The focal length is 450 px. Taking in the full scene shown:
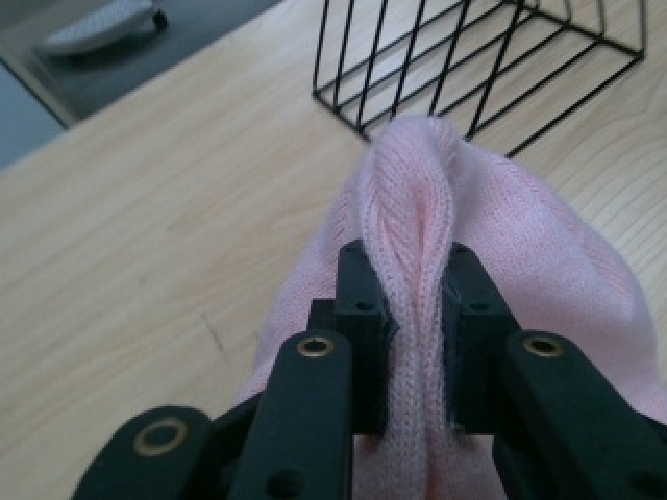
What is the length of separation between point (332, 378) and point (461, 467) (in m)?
0.04

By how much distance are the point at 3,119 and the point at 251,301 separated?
4.113 feet

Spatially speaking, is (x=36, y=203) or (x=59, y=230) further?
(x=36, y=203)

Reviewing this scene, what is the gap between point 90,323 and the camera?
29.5 centimetres

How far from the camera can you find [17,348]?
0.977 ft

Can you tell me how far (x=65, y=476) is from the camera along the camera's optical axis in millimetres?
245

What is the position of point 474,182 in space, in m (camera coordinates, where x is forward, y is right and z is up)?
(0.142, 0.045, 0.022)

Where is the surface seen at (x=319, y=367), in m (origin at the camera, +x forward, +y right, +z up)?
(0.066, -0.002, -0.017)

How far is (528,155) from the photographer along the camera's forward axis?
0.29 m

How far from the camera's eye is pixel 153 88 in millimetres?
428

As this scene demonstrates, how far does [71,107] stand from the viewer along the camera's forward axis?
1.48 metres

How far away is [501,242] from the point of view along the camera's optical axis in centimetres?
13.0

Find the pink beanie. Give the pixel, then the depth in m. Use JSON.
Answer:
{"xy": [422, 223], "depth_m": 0.100}

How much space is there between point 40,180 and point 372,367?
16.02 inches

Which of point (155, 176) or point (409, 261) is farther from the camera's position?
point (155, 176)

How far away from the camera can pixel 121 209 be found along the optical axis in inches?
13.66

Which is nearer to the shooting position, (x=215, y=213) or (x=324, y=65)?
(x=215, y=213)

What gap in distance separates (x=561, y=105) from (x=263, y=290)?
23.7 centimetres
